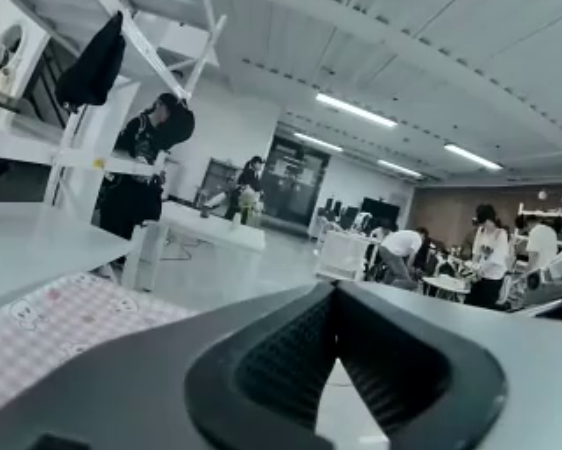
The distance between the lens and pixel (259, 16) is 2348mm.
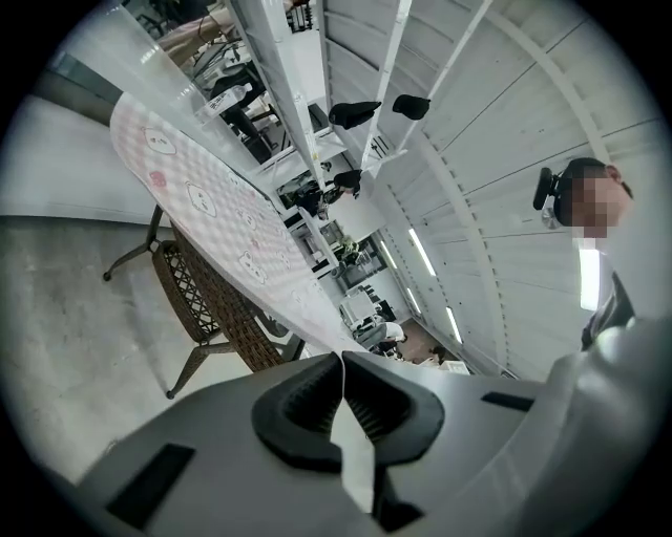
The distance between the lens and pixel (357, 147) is 1247mm.
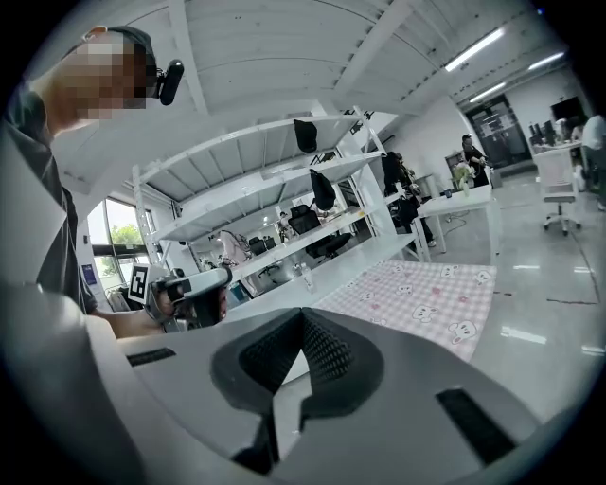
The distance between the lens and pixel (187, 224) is 685mm.
